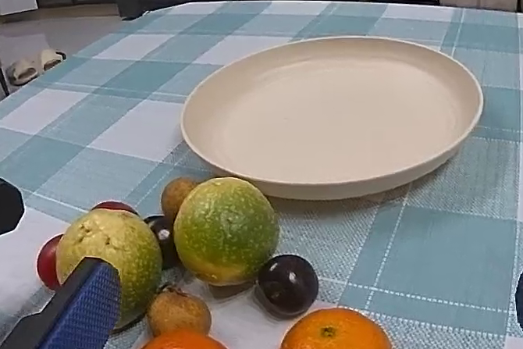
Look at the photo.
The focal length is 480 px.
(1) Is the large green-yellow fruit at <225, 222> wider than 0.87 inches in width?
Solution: yes
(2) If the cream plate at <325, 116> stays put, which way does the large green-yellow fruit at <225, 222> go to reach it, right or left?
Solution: right
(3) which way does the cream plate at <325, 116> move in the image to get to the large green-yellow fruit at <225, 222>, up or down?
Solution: down
